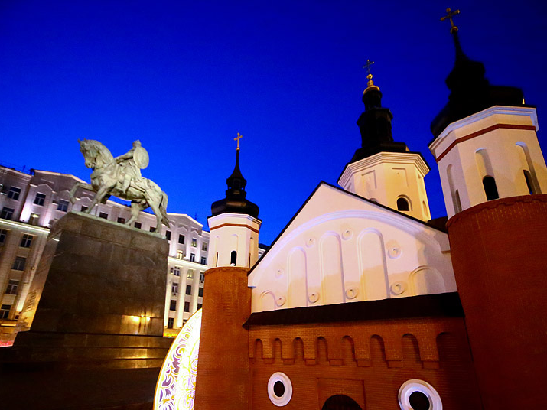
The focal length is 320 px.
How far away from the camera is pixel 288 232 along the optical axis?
448 inches

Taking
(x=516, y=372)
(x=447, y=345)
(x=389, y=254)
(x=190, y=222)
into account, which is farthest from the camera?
(x=190, y=222)

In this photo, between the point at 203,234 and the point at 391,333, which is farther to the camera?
the point at 203,234

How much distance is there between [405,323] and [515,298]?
2471mm

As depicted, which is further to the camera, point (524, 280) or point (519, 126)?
point (519, 126)

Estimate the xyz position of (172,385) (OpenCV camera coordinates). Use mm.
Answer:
(-3426, 6129, 10844)

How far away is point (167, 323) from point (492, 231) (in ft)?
174

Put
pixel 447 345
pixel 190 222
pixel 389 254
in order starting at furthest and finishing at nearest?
pixel 190 222 → pixel 389 254 → pixel 447 345

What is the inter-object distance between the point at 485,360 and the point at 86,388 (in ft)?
39.3

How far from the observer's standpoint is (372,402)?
298 inches

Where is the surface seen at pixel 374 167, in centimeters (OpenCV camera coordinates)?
(498, -186, 1554)

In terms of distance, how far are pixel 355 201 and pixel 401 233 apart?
5.96 ft

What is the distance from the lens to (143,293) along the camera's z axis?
17114mm

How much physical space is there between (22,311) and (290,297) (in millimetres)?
13135

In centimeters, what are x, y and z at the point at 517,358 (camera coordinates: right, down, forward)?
(427, 268, 547)

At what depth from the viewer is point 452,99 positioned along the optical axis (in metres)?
8.31

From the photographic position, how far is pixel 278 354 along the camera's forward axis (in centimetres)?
982

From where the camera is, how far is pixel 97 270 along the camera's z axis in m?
15.9

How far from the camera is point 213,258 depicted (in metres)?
12.9

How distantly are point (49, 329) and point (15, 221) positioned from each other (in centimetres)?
3862

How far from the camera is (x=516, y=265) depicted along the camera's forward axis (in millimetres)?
5925

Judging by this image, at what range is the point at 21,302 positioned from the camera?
1634 inches

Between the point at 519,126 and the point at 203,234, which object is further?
the point at 203,234
